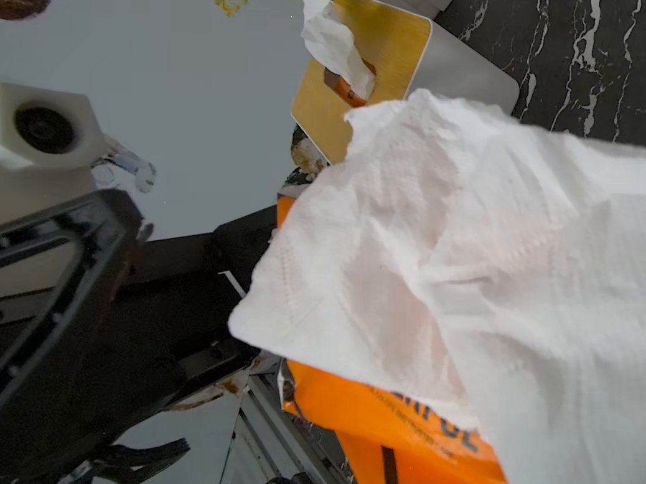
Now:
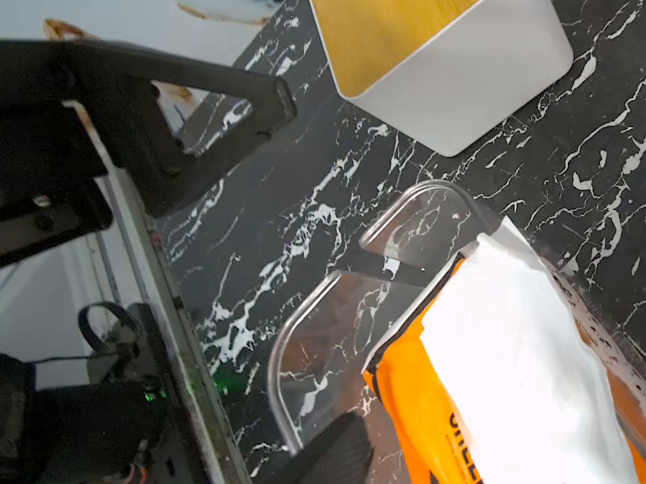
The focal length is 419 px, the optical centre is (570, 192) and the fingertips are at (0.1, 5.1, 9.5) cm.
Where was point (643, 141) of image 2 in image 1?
[589, 102]
